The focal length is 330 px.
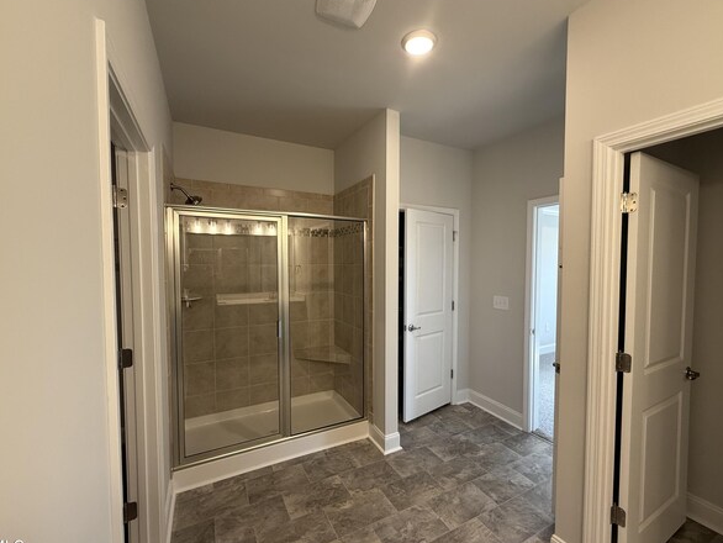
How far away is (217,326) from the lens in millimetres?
3075

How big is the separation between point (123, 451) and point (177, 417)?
79 cm

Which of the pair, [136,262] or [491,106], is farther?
[491,106]

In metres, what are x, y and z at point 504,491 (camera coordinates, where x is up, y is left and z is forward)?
(-1.49, -0.97, 2.17)

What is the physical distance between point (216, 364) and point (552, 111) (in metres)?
3.61

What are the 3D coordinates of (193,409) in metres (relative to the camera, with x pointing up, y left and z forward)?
(-1.21, 1.47, 2.94)

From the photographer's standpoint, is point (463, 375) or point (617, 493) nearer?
point (617, 493)

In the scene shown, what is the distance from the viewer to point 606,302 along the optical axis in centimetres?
142

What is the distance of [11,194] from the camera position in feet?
1.76

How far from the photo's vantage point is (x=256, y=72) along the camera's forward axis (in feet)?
7.09

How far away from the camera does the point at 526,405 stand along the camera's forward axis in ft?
9.65

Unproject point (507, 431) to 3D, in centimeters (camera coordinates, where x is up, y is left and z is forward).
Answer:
(-147, -135, 295)

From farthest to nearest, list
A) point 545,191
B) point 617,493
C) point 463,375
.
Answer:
point 463,375 > point 545,191 > point 617,493

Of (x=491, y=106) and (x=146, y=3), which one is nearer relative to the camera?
(x=146, y=3)

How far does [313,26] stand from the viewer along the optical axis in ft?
5.69

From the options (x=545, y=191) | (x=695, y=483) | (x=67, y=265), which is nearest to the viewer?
(x=67, y=265)

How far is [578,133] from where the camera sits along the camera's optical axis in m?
1.54

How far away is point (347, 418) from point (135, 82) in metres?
2.76

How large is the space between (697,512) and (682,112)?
2.29 meters

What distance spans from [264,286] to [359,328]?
0.94 meters

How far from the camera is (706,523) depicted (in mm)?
1827

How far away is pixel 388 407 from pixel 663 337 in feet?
6.11

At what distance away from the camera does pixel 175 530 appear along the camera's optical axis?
1.94 meters
